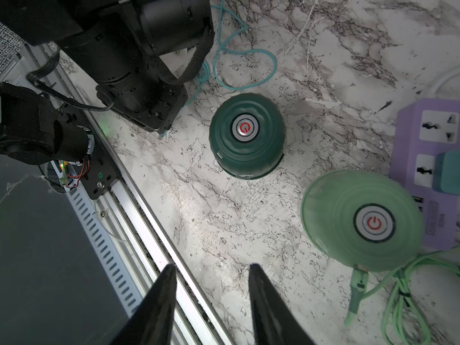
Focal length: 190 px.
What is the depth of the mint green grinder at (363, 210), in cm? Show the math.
True span: about 7.6 cm
Edge pixels: (351, 266), (372, 173)
Span in the image = sqrt((372 - 351)^2 + (266 - 173)^2) = 95 px
Depth = focal length * true span / span in the image = 190 * 7.6 / 95 = 15.2 cm
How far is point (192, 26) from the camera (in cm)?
13.9
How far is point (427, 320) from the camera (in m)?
0.228
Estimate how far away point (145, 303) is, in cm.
7.0
